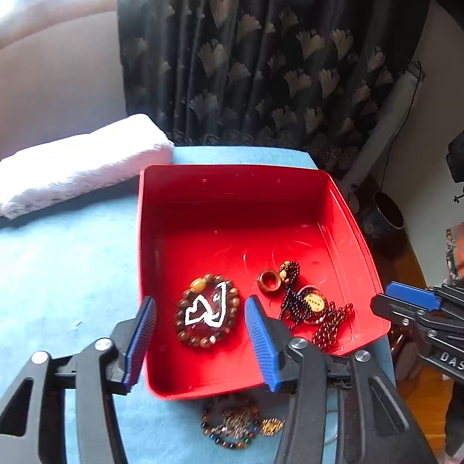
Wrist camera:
Which way should the wrist camera pan, right or left, to bring the blue cloth at column 58, row 277 to the middle of the image?
left
If a hand at the photo's centre reaches for the blue cloth at column 58, row 277, does it go right or left?
left
